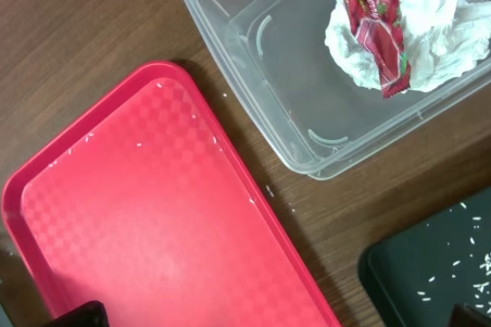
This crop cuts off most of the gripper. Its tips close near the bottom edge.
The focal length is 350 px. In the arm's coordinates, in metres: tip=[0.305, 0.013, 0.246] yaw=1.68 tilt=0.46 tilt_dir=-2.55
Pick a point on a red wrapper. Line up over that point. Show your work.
Red wrapper: at (382, 16)
Spot straight below the gripper: (337, 219)
Error right in the image ≈ 0.039 m
Error up in the image ≈ 0.177 m
Image right, in the arm's axes = (cos(yaw), sin(yaw)) = (cos(1.68), sin(1.68)) = (-0.109, 0.994)
Image up, in the arm's axes = (-sin(yaw), cos(yaw)) = (-0.994, -0.109)
Move = error right × image right + error up × image up = 0.039 × (-0.109, 0.994) + 0.177 × (-0.994, -0.109) = (-0.180, 0.019) m
Target = tip + move = (0.305, 0.013) + (-0.180, 0.019) = (0.125, 0.032) m
Distance to move = √((-0.180)² + 0.019²) = 0.181 m
Lined up already (within 0.02 m)? 0.181 ≥ 0.02, so no
